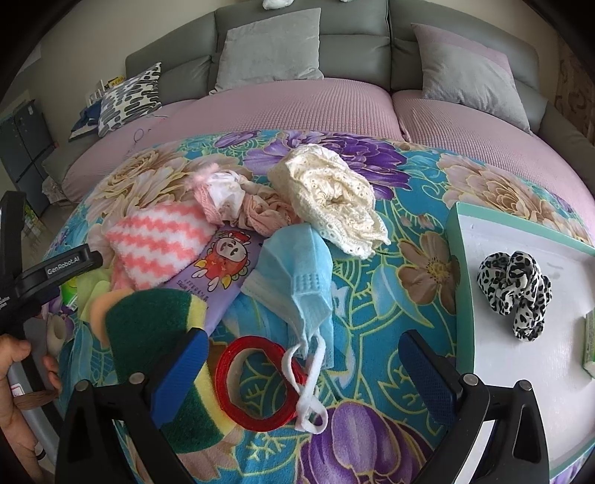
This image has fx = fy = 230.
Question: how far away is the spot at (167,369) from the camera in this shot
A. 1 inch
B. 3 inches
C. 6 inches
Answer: B.

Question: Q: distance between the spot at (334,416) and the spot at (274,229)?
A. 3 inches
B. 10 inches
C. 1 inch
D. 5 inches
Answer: D.

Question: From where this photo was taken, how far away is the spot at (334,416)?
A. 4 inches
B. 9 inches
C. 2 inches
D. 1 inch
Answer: A.

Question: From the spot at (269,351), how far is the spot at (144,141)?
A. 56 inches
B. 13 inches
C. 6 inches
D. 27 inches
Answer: D.

